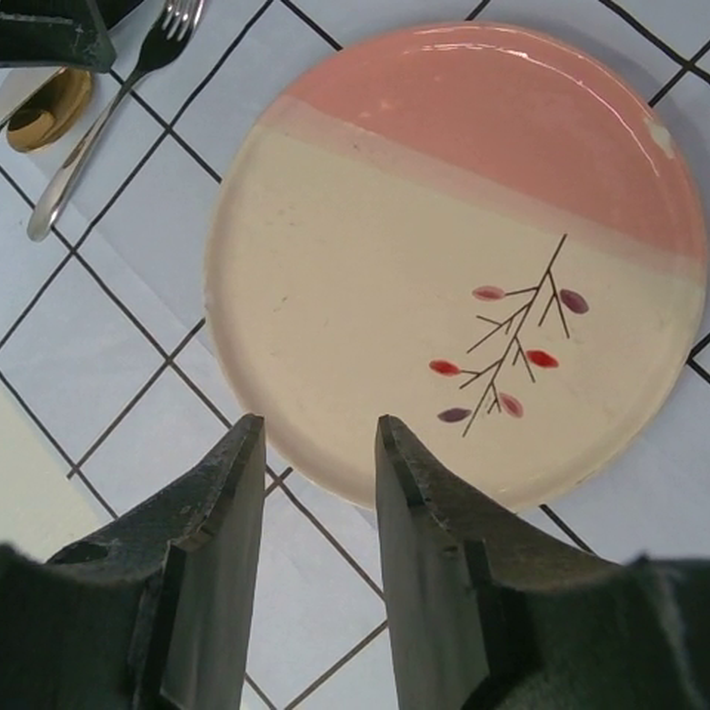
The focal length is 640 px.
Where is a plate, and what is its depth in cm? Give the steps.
Pixel: (454, 259)
Endpoints: (207, 263), (704, 268)
Size in pixels = sqrt((704 - 207)^2 + (268 - 263)^2) = 497 px
Actual size: about 20.9 cm
Distance = focal length * actual size / size in pixels = 640 * 20.9 / 497 = 26.9 cm
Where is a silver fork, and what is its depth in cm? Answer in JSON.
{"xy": [172, 30], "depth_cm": 31.6}
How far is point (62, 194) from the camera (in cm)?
33.7
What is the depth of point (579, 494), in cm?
26.5
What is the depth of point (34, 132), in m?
0.32
